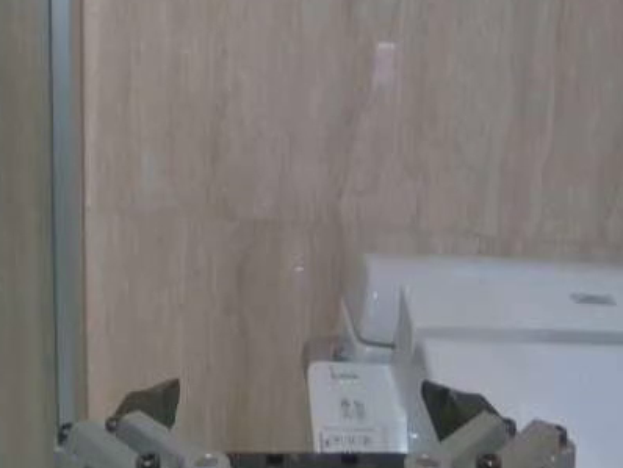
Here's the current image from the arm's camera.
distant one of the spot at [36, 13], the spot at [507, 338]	The spot at [36, 13]
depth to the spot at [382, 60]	70.8 centimetres
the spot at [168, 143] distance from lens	68.6 centimetres
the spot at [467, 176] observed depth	74.3 centimetres
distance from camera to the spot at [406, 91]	71.8 centimetres
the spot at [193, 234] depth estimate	70.7 centimetres
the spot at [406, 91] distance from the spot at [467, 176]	12.8 centimetres
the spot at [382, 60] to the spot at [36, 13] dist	45.8 centimetres
